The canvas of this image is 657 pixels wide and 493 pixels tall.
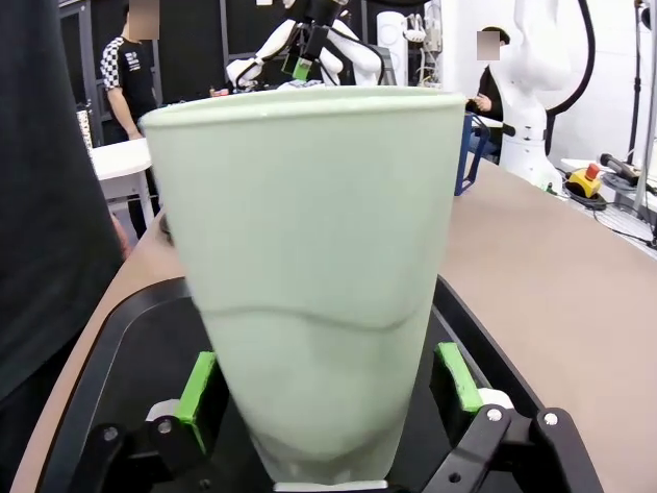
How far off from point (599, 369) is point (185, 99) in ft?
16.191

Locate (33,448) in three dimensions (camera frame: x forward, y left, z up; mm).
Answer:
(139, 163, -111)

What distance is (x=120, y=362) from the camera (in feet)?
0.716

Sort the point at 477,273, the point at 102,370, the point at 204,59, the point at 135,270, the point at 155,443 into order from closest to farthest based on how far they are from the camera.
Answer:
the point at 155,443, the point at 102,370, the point at 477,273, the point at 135,270, the point at 204,59

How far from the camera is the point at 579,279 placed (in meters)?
0.292

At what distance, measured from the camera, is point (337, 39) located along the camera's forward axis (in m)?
1.928

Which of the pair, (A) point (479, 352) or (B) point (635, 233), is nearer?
(A) point (479, 352)

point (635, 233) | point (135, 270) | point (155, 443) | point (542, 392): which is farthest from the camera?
point (635, 233)

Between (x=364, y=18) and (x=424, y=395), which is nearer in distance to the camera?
(x=424, y=395)

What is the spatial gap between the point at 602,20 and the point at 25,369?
3.619m

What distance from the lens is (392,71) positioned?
3025mm

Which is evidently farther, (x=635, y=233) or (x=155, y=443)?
(x=635, y=233)

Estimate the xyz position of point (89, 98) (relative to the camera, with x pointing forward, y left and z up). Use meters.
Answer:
(3.967, 3.127, 1.944)

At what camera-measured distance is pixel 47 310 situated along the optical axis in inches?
9.98

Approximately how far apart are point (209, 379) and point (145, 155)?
1.010 m

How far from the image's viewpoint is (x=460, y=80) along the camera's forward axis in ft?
13.067

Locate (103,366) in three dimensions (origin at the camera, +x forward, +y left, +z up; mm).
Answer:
(212, 150, -79)

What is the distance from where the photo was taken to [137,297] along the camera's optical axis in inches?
10.98

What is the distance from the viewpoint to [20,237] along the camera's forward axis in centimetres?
23.1

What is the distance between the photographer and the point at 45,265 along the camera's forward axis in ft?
0.838

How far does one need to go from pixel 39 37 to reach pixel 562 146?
367.9cm

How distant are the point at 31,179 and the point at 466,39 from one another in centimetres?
452.8

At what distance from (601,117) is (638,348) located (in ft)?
10.383
